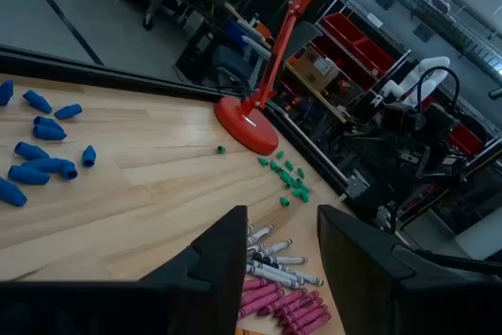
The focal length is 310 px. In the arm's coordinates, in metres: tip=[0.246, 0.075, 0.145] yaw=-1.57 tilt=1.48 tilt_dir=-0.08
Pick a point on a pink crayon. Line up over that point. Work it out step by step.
Pink crayon: at (271, 287)
Spot straight below the gripper: below the picture
Error right in the picture ≈ 0.125 m
Error up in the picture ≈ 0.139 m
Picture right, in the arm's axes = (cos(yaw), sin(yaw)) = (cos(-1.57), sin(-1.57)) = (0.001, -1.000)
Picture up, in the arm's axes = (-sin(yaw), cos(yaw)) = (1.000, 0.001)
Move = error right · picture right + error up · picture up = 0.125 · (0.001, -1.000) + 0.139 · (1.000, 0.001) = (0.139, -0.125) m
New position = tip + move = (0.246, 0.075) + (0.139, -0.125) = (0.385, -0.050) m
Length of the move = √(0.139² + (-0.125)²) = 0.187 m
Lined up already (within 0.02 m)? 0.187 ≥ 0.02, so no
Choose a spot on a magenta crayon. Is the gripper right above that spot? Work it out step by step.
Magenta crayon: at (267, 309)
Spot straight below the gripper: below the picture
Error right in the picture ≈ 0.122 m
Error up in the picture ≈ 0.112 m
Picture right, in the arm's axes = (cos(yaw), sin(yaw)) = (cos(-1.57), sin(-1.57)) = (0.001, -1.000)
Picture up, in the arm's axes = (-sin(yaw), cos(yaw)) = (1.000, 0.001)
Move = error right · picture right + error up · picture up = 0.122 · (0.001, -1.000) + 0.112 · (1.000, 0.001) = (0.112, -0.122) m
New position = tip + move = (0.246, 0.075) + (0.112, -0.122) = (0.358, -0.047) m
Length of the move = √(0.112² + (-0.122)²) = 0.166 m
Lined up (within 0.02 m)? 0.166 ≥ 0.02, so no
